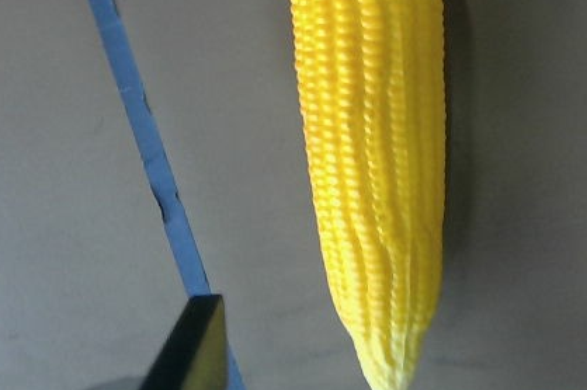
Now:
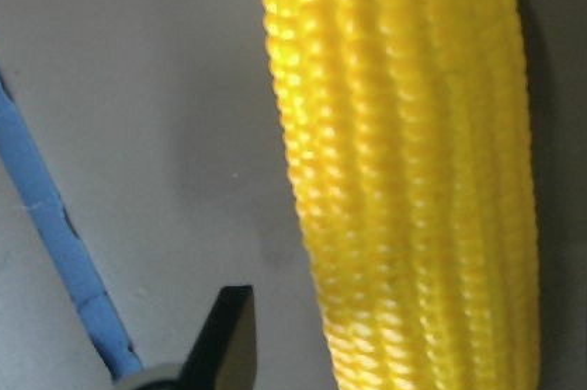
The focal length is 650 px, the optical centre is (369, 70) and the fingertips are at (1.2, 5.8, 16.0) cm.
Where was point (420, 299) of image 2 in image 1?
[366, 137]
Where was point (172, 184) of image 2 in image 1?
[216, 81]
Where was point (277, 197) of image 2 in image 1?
[284, 96]
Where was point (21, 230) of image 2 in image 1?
[113, 106]
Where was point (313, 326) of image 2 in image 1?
[302, 189]
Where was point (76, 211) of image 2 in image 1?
[152, 96]
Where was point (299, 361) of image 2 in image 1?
[292, 215]
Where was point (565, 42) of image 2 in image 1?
[480, 9]
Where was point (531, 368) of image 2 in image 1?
[435, 200]
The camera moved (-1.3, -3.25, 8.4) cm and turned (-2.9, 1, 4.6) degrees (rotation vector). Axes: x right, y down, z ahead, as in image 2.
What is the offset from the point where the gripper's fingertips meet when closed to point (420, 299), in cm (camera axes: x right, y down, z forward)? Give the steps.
In image 1: (366, 137)
Lens distortion: small
Without the rotation = (366, 137) rotated by (2.9, -1, -4.6) degrees = (359, 104)
Shift in y = 104 - 299 = -195 px
Pixels from centre = 104 - 70 = 34 px
Depth = (focal length * move down - pixels from centre * move ahead) / shift = (650 * (-3.25) - 34 * 8.4) / (-195) = (-2112.5 - 285.6) / (-195) = -2398.1 / (-195) = 12.3 cm
Right of the camera = (x - centre x) * depth / focal length = (420 - 369) * 12.3 / 650 = 1.0 cm
Down from the camera = (y - centre y) * depth / focal length = (299 - 70) * 12.3 / 650 = 4.3 cm
Offset = (right, down, depth) - fingertips = (1.0, 4.3, 12.3) - (1.2, 5.8, 16.0) = (-0.2, -1.5, -3.7) cm
Between the fingers? no
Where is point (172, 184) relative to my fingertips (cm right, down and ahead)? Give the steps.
In image 1: (216, 81)
Lens distortion: small
Without the rotation = (216, 81) rotated by (2.9, -1, -4.6) degrees = (204, 61)
Shift in y = 61 - 184 = -123 px
Pixels from centre = 61 - 70 = -9 px
Depth = (focal length * move down - pixels from centre * move ahead) / shift = (650 * (-3.25) - (-9) * 8.4) / (-123) = (-2112.5 - (-75.6)) / (-123) = -2036.9 / (-123) = 16.6 cm
Right of the camera = (x - centre x) * depth / focal length = (172 - 369) * 16.6 / 650 = -5.0 cm
Down from the camera = (y - centre y) * depth / focal length = (184 - 70) * 16.6 / 650 = 2.9 cm
Offset = (right, down, depth) - fingertips = (-5.0, 2.9, 16.6) - (1.2, 5.8, 16.0) = (-6.2, -2.9, 0.6) cm
Between the fingers? no
